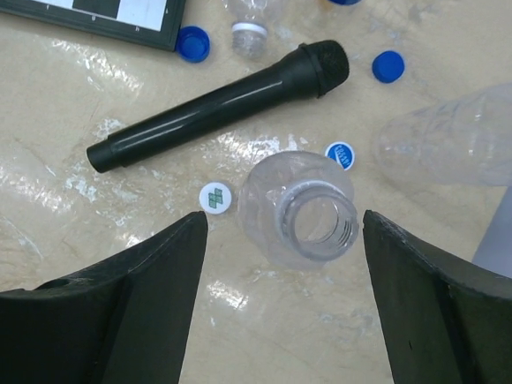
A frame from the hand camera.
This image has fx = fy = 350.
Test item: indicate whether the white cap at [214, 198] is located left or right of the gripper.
For alignment with the white cap at [214, 198], the direction of travel is left.
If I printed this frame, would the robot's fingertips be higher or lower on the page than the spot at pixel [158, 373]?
In the frame, the robot's fingertips appear higher than the spot at pixel [158, 373].
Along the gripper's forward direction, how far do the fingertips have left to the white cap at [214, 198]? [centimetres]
To be level with the white cap at [214, 198], the gripper must still advance 10.2 centimeters.
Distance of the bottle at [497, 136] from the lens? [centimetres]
The range from the camera to the bottle at [497, 136] is 19.4 centimeters.
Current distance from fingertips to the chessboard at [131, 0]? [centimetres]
Distance from the fingertips to the chessboard at [131, 0]: 25.5 centimeters.
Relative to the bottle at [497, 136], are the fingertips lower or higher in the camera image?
The fingertips are lower in the camera image.
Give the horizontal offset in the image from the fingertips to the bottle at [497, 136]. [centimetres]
The horizontal offset in the image from the tool tip to the bottle at [497, 136] is 12.0 centimeters to the right.
